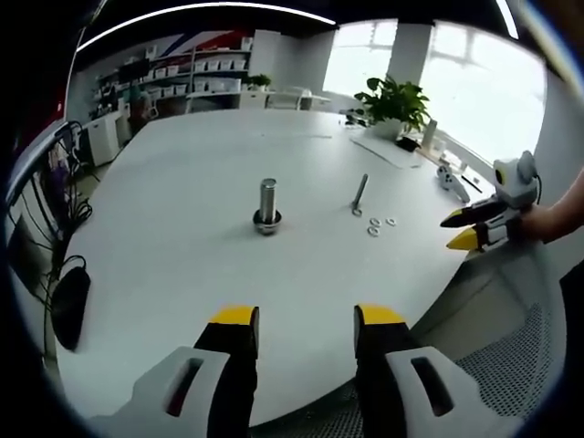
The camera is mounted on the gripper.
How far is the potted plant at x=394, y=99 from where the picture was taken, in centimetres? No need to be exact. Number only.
75
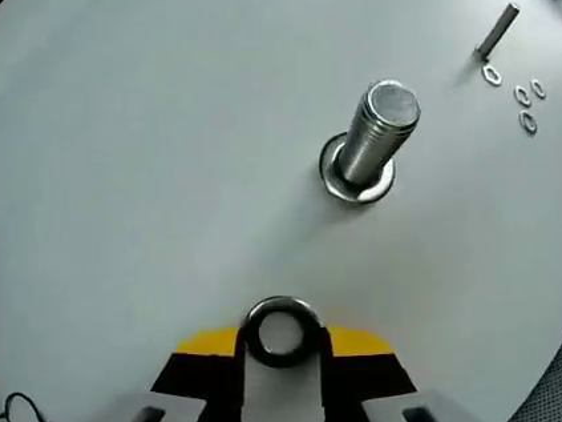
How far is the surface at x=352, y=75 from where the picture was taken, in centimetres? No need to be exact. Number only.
16
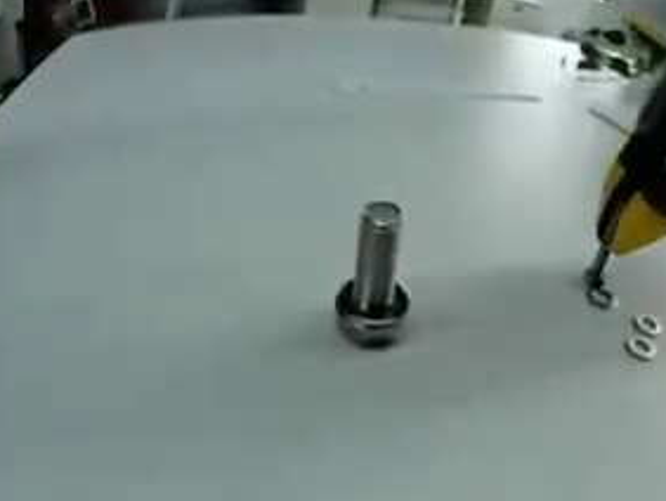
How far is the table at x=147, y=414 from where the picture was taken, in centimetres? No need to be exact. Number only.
21
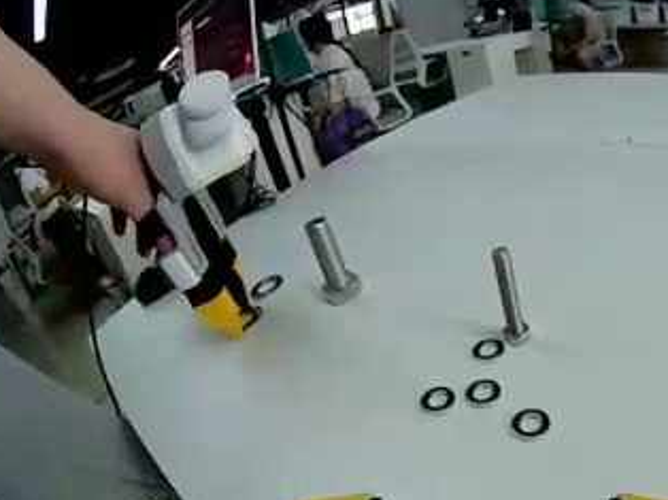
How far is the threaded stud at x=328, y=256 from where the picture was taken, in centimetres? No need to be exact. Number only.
35
